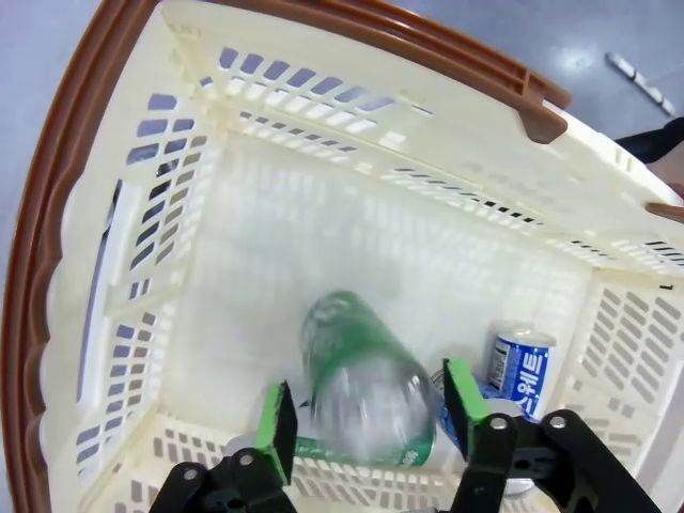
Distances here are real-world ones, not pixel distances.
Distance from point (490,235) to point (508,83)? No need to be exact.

22 cm

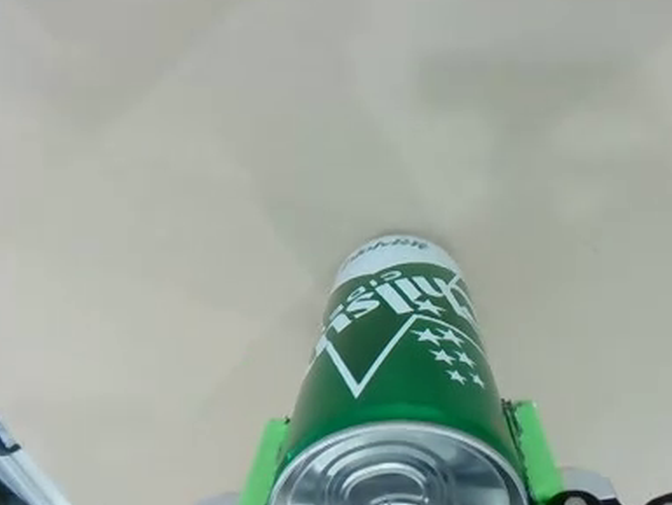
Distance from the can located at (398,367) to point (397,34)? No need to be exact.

14 cm

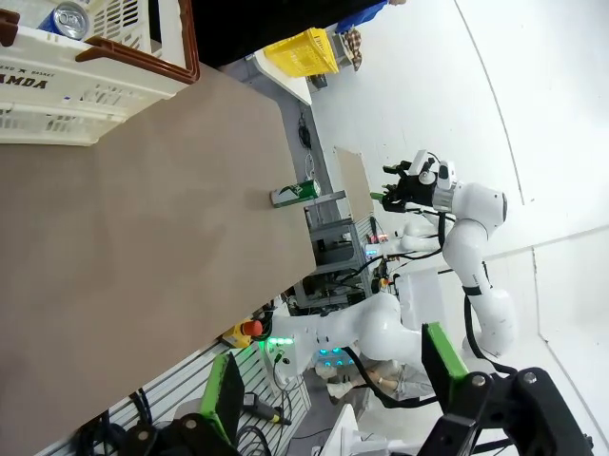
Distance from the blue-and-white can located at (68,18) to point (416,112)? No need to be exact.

438 cm

